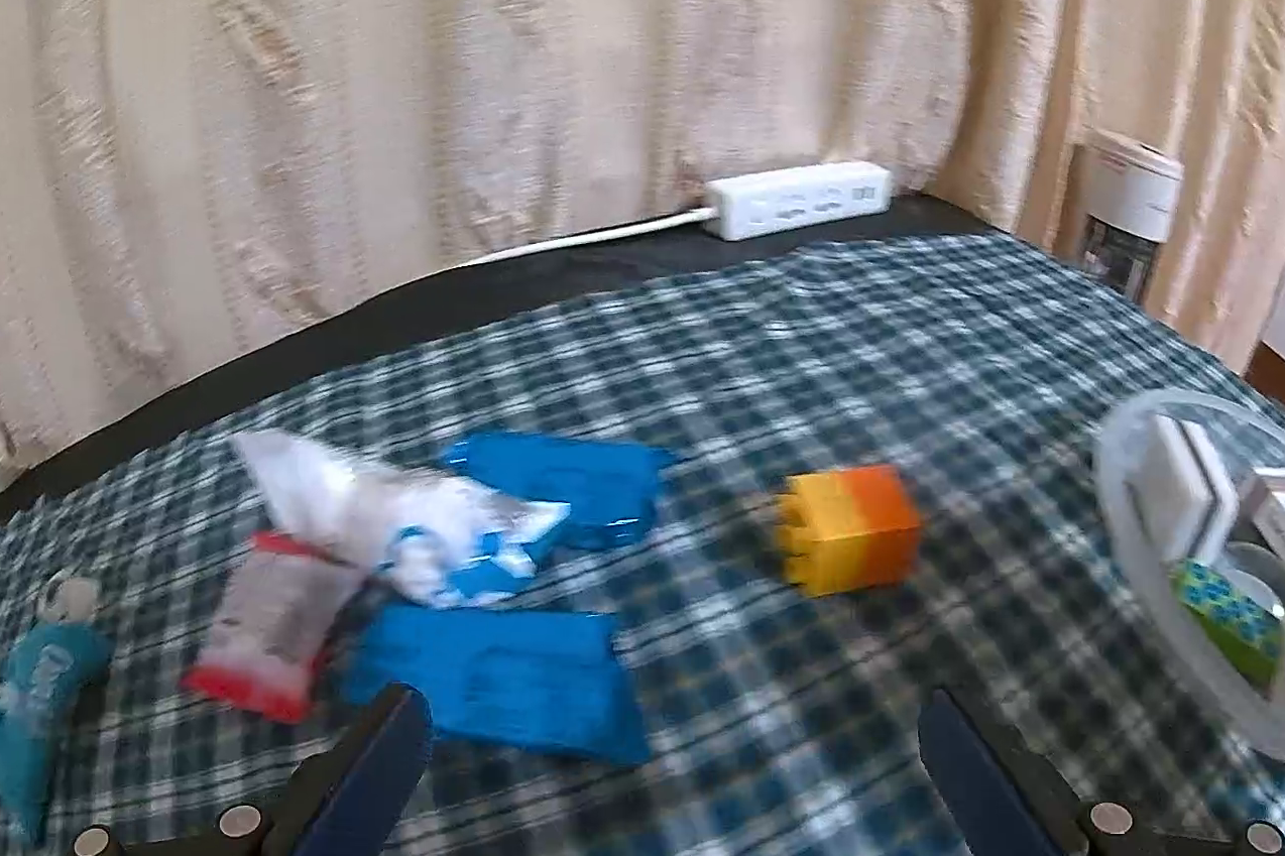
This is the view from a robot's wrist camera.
After trading the spots of the white power strip and the red-edged packet at pixel (284, 595), which way would the red-edged packet at pixel (284, 595) have moved in the picture, right or left?
(A) left (B) right

B

Cutting a taut straight cable from the camera to each object, which object, the white power strip or the orange-and-yellow toy brick at pixel (851, 526), gets the longer cable?
(A) the orange-and-yellow toy brick (B) the white power strip

B

As the camera sees it, on which side, right or left, is the white power strip free to be touched without a sideways swipe also catching the red-edged packet at pixel (284, 595)?
(A) left (B) right

B

Scrolling through this picture from its upper end, which of the red-edged packet at pixel (284, 595) or the white power strip do you come across first?
(A) the red-edged packet (B) the white power strip

B

If this photo were converted to a disparity image with closer points shown lighter, which would be darker, the orange-and-yellow toy brick at pixel (851, 526) or the white power strip?
(A) the orange-and-yellow toy brick (B) the white power strip

B

